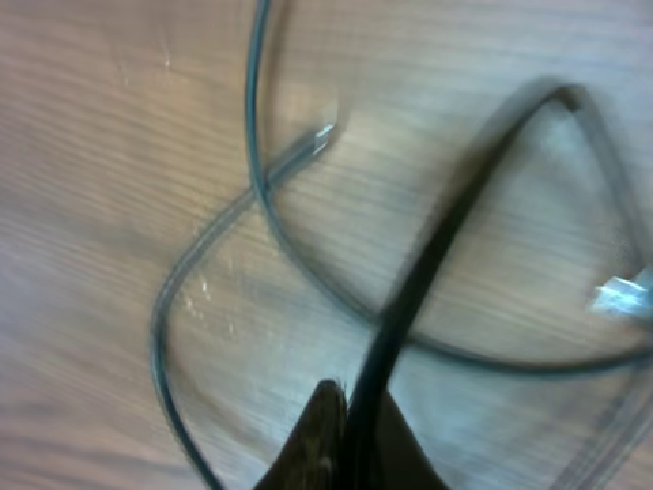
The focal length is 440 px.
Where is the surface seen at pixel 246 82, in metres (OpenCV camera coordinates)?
(-0.030, -0.063, 0.174)

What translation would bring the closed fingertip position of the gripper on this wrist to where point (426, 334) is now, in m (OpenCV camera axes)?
(0.030, -0.001, 0.070)

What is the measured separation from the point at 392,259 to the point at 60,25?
173mm

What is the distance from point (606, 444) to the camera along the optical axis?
150 millimetres

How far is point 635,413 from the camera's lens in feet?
0.476

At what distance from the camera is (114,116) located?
0.636 ft

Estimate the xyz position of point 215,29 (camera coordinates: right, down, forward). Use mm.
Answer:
(-43, -84, 175)

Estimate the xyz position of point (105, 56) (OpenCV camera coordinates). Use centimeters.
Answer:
(-9.2, -7.9, 19.1)

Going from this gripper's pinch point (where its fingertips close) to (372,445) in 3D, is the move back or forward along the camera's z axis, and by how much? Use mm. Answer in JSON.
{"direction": "back", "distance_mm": 26}

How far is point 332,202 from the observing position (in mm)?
169

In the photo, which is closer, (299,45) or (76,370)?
(299,45)

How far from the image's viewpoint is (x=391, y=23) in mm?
154

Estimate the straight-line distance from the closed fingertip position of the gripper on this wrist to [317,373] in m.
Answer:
0.088

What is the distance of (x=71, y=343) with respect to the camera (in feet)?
0.712

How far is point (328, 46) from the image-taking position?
6.39 inches

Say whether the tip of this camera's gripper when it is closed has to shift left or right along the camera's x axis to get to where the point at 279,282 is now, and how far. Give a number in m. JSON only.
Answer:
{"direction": "left", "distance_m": 0.026}

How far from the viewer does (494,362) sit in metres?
0.158

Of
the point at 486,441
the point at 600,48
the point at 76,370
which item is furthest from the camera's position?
the point at 76,370

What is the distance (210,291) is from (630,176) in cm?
16.4

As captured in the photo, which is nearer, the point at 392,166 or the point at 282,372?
the point at 392,166

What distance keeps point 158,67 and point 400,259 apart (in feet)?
0.411

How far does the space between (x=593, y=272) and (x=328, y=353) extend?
0.102 m

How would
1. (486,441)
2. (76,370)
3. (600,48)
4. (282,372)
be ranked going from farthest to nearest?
(76,370) > (282,372) > (486,441) > (600,48)

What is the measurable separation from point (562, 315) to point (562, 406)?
0.034 meters

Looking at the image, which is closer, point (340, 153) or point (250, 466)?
point (340, 153)

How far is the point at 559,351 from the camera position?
5.93 inches

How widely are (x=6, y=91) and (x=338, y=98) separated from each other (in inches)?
6.13
